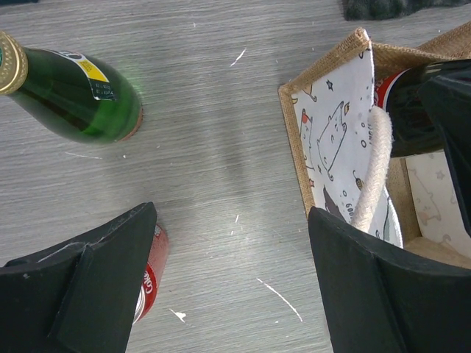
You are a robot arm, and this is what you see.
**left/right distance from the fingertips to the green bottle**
left by 92 millimetres

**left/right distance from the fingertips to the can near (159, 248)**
left by 69 millimetres

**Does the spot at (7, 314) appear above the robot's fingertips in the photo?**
no

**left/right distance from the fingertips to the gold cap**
left by 92 millimetres

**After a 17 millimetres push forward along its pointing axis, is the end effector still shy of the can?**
yes

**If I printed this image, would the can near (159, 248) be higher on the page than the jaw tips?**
no

